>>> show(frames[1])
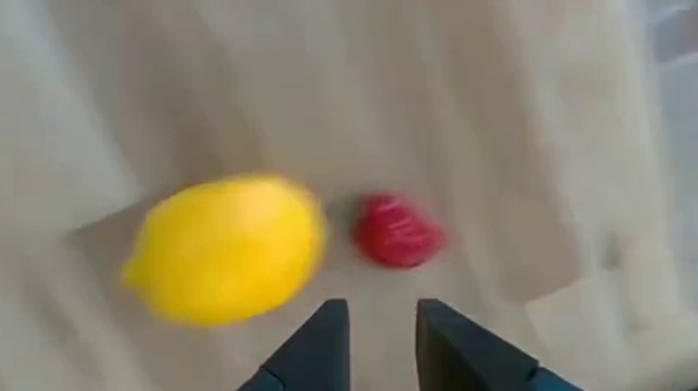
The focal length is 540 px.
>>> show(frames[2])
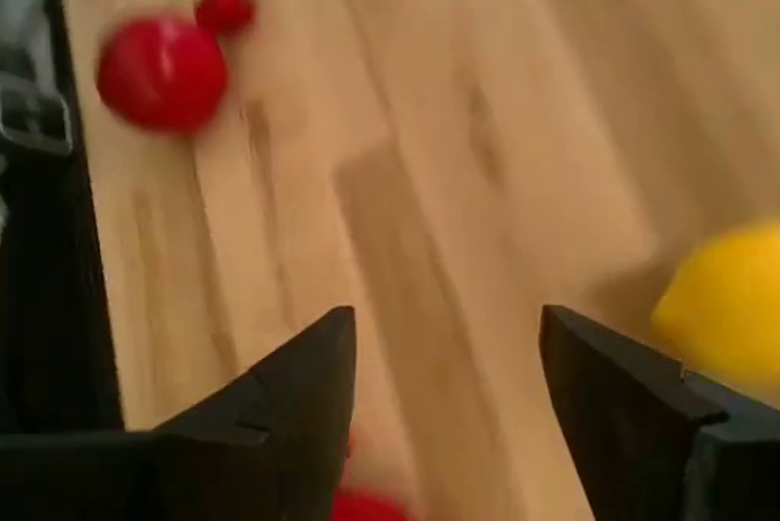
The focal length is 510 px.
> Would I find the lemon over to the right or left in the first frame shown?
left
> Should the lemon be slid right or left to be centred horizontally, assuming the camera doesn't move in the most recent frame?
left
